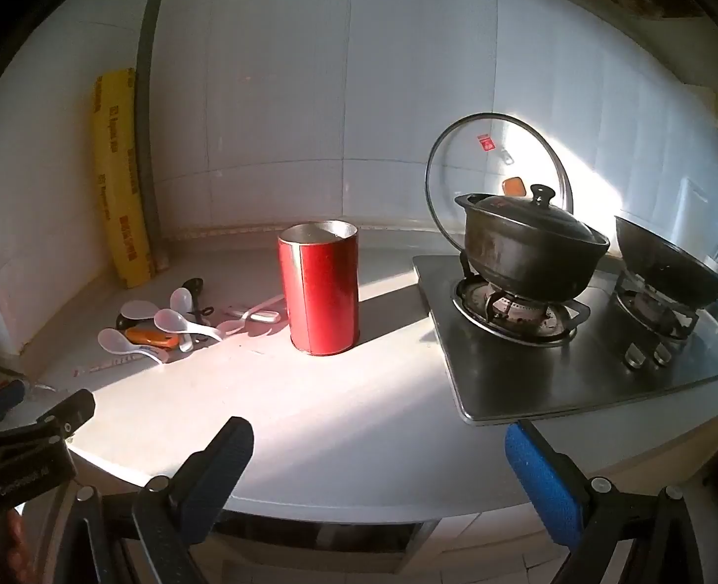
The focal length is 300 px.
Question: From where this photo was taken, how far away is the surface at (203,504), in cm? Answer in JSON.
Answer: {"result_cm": 6.2}

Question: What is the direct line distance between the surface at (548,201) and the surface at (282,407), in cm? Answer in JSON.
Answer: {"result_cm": 42.5}

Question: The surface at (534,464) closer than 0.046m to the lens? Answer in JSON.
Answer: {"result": false}

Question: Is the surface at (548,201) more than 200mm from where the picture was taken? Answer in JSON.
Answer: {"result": true}

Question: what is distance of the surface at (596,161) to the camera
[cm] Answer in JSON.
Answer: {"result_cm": 53.1}

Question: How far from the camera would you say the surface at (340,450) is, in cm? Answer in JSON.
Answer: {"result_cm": 23.8}

